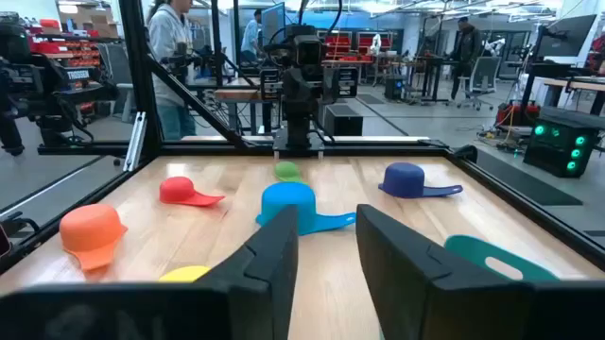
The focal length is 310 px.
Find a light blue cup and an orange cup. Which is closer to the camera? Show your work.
Light blue cup: pixel (285, 194), depth ≈ 43.3 cm
Orange cup: pixel (93, 229), depth ≈ 37.7 cm
Comparison: 37.7 < 43.3
Answer: orange cup
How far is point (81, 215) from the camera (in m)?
0.384
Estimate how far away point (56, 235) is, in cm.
41.5
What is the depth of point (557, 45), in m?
3.179
